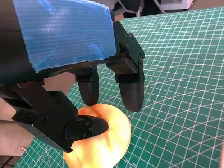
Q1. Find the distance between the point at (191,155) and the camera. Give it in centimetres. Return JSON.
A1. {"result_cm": 13.3}

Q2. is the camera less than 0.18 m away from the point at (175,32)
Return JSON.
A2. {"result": false}

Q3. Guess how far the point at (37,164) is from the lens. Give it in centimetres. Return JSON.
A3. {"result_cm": 20.1}

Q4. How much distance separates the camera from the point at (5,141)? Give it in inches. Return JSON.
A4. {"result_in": 19.3}

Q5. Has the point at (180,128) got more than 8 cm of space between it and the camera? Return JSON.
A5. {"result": true}

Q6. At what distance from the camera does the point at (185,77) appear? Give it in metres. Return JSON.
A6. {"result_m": 0.184}

